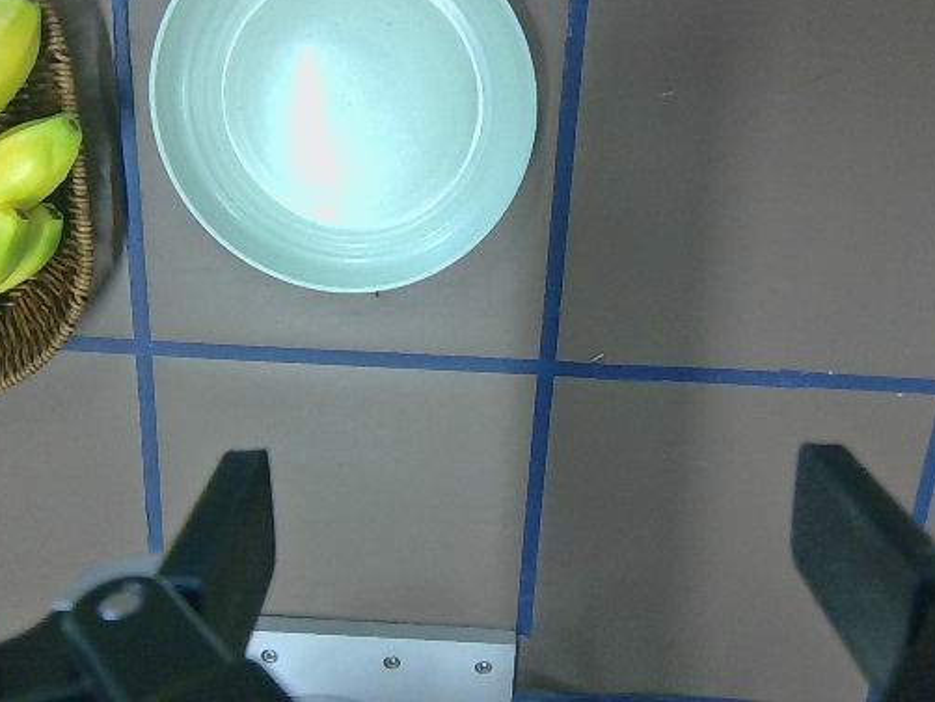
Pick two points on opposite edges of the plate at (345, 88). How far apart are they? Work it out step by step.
True span: about 19.5 cm
Edge pixels: (151, 97), (535, 97)
Apparent span = 535 - 151 = 384 px
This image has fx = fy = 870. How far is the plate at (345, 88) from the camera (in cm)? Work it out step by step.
Depth = focal length * true span / apparent span = 870 * 19.5 / 384 = 44.2 cm
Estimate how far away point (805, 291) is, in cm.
49.4
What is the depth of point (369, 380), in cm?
51.7
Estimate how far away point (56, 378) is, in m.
0.52
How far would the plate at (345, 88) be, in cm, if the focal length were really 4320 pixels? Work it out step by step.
Depth = focal length * true span / apparent span = 4320 * 19.5 / 384 = 219.4 cm
